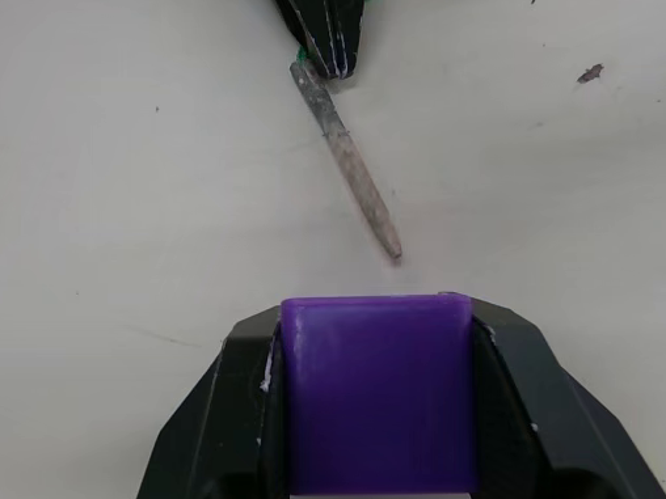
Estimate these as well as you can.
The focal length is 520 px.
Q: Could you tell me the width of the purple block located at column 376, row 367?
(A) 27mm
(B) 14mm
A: A
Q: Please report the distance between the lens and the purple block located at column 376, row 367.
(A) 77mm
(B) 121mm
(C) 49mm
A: A
